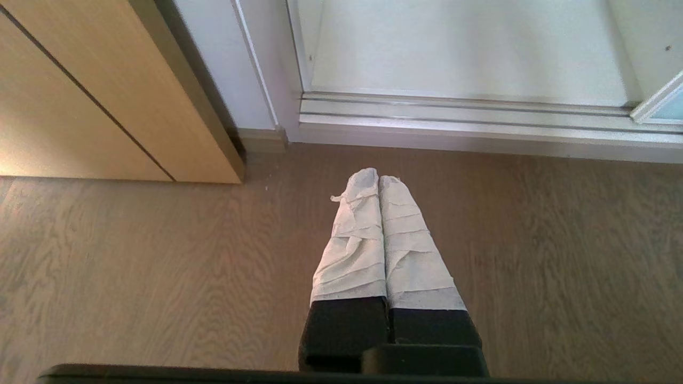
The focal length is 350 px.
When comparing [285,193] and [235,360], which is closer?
[235,360]

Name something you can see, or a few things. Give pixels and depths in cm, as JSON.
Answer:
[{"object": "light tan wooden cabinet panel", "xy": [106, 101], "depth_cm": 53.5}]

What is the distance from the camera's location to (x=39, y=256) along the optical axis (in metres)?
0.763

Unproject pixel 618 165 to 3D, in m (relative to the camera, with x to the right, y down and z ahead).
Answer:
(0.660, -0.073, 0.829)

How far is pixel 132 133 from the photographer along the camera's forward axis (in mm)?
619

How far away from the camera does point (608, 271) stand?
72.1cm

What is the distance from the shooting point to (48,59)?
0.460 meters

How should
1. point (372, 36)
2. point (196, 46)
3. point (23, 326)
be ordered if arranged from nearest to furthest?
1. point (196, 46)
2. point (23, 326)
3. point (372, 36)

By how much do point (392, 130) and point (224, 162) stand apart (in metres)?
0.380

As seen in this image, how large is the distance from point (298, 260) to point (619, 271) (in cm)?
67.3

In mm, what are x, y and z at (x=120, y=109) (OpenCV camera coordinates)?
(-357, -139, 554)

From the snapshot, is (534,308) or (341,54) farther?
(341,54)

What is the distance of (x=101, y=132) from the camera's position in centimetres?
62.1

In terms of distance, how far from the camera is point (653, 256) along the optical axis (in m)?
0.734

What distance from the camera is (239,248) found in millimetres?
755

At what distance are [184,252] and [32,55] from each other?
1.423 feet

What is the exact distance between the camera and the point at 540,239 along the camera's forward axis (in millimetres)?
754

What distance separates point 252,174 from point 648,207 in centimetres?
91.2
